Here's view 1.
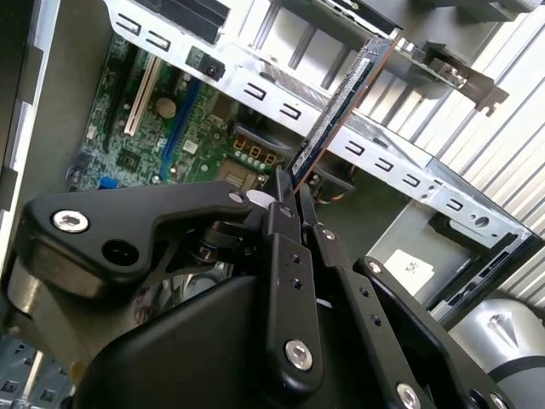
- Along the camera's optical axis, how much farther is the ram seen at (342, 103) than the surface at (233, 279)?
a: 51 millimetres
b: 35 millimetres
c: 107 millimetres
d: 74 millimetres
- a: 51 millimetres
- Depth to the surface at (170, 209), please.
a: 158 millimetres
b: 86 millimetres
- b: 86 millimetres
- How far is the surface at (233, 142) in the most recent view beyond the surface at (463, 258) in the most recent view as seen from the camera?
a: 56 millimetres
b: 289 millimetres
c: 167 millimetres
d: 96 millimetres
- d: 96 millimetres
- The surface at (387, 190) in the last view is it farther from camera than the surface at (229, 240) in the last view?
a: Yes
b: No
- a: Yes
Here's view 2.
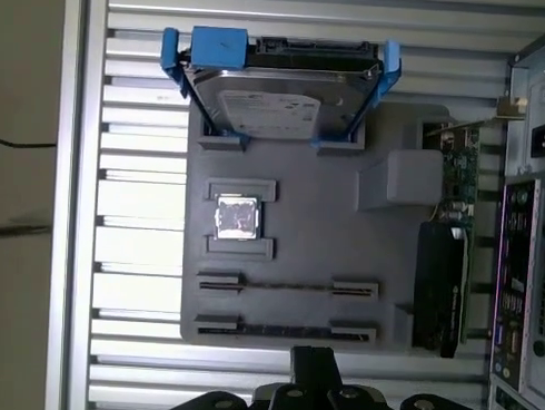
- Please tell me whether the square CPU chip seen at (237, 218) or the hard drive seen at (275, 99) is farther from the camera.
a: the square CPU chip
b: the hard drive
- a: the square CPU chip
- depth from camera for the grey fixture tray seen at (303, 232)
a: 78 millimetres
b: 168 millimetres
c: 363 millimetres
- c: 363 millimetres
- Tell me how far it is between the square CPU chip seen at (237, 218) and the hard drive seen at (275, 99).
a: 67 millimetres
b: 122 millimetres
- b: 122 millimetres
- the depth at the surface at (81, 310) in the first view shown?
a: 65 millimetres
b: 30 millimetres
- a: 65 millimetres
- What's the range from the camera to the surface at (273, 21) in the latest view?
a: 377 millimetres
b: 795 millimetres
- a: 377 millimetres
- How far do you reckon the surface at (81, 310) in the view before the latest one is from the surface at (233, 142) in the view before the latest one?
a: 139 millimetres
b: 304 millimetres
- b: 304 millimetres
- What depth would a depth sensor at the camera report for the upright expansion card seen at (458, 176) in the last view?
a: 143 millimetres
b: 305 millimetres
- b: 305 millimetres
